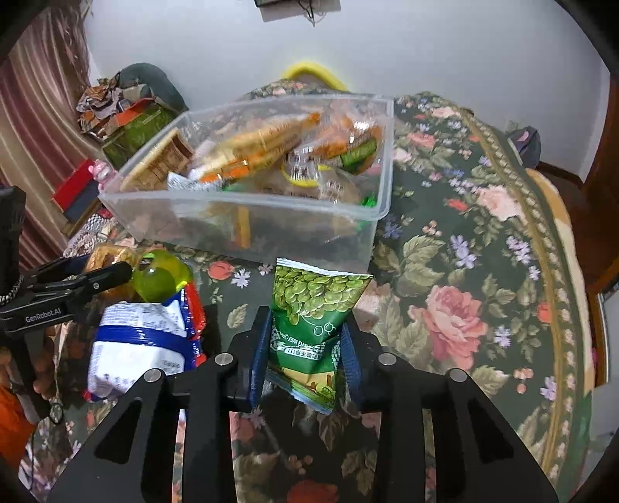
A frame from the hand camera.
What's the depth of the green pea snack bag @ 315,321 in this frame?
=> Around 4.1 inches
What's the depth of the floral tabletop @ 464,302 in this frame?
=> Around 5.2 inches
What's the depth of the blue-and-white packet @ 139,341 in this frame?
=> Around 4.0 inches
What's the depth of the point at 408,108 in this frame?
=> Around 14.4 inches
